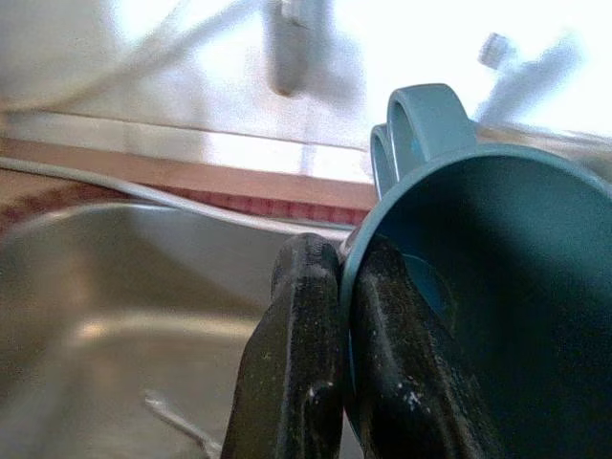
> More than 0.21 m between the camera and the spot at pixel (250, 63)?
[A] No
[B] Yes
[B] Yes
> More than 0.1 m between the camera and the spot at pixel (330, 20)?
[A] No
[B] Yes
[B] Yes
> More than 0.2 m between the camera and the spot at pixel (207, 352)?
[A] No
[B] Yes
[B] Yes
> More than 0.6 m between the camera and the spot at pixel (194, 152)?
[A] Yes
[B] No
[B] No
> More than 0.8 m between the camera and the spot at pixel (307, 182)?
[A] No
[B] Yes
[A] No
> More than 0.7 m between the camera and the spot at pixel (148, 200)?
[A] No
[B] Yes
[A] No
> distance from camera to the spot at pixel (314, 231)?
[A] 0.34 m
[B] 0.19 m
[A] 0.34 m
